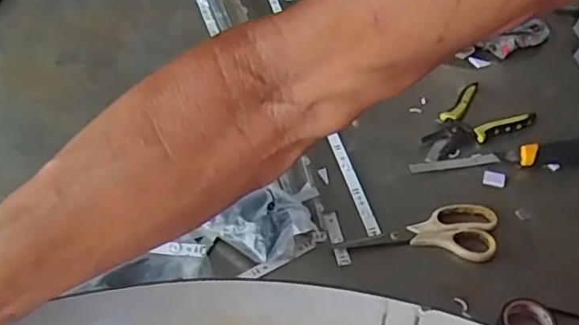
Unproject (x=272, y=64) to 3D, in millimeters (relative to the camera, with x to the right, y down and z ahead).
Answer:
(-8, -49, 294)

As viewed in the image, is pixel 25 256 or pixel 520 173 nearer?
pixel 25 256

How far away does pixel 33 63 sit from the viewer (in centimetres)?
90.1

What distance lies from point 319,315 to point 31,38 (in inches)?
29.51

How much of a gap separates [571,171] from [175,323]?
1.776ft

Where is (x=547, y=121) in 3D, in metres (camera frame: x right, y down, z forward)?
(0.361, -0.057, 0.804)

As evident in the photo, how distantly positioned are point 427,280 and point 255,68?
1.284 feet

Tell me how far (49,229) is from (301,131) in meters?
0.14

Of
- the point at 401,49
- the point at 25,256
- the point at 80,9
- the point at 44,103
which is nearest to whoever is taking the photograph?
the point at 401,49

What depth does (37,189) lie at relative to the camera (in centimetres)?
29.1

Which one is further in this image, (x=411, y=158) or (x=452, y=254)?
(x=411, y=158)

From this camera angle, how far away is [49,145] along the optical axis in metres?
0.77

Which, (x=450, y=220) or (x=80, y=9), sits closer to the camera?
(x=450, y=220)

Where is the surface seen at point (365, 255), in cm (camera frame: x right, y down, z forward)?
(8.4, 10.2, 63.1)

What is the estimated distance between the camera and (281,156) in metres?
0.32

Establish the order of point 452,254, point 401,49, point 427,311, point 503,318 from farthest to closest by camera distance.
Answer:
point 452,254
point 503,318
point 427,311
point 401,49

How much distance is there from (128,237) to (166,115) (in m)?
0.07

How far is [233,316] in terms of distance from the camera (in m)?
0.46

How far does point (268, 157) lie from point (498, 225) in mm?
429

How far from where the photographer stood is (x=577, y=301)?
578mm

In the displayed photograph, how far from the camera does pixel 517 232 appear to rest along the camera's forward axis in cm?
65.1

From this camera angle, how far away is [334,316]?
0.44 metres

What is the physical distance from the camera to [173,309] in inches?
17.35
